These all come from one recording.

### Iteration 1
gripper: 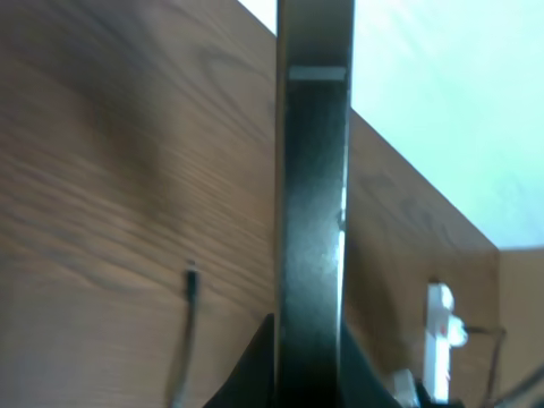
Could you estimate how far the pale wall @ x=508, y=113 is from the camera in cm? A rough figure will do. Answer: 51
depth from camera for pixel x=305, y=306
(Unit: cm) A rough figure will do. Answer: 6

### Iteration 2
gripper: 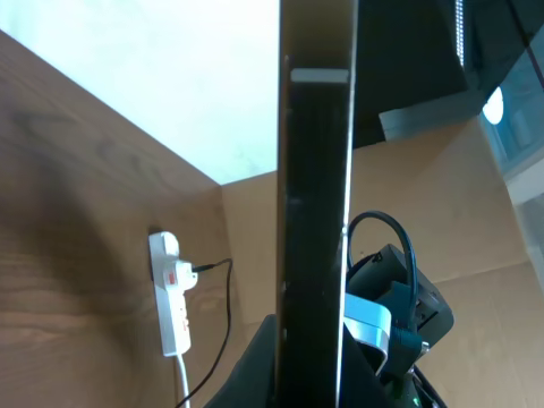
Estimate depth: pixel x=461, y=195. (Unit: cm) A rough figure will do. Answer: 92
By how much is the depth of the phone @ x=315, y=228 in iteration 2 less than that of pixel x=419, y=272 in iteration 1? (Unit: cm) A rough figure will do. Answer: 62
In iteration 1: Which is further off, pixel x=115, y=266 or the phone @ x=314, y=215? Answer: pixel x=115, y=266
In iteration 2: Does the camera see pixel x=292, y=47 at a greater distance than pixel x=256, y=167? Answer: No
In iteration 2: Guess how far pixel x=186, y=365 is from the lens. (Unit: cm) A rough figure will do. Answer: 68
